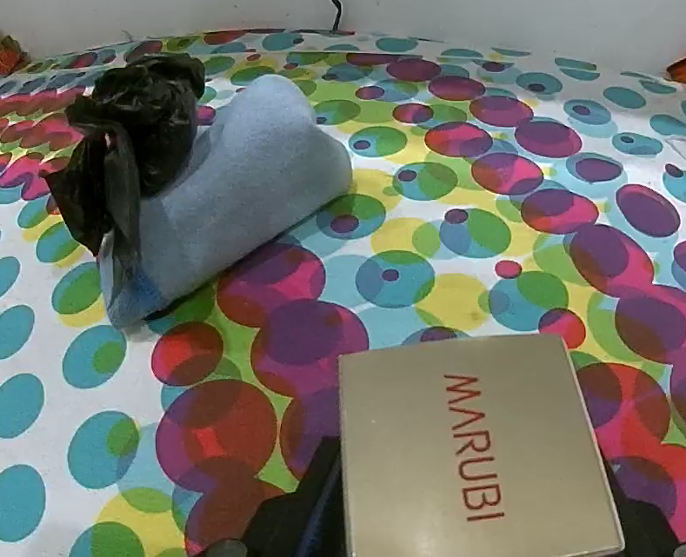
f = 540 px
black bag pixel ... (138, 128)
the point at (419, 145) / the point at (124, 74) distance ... 4.9 inches.
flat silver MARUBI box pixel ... (469, 458)
